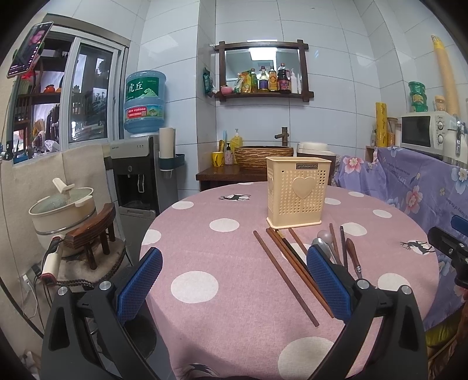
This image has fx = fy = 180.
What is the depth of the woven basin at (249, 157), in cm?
104.2
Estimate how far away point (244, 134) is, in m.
1.373
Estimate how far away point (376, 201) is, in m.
0.525
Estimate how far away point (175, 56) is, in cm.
88.8
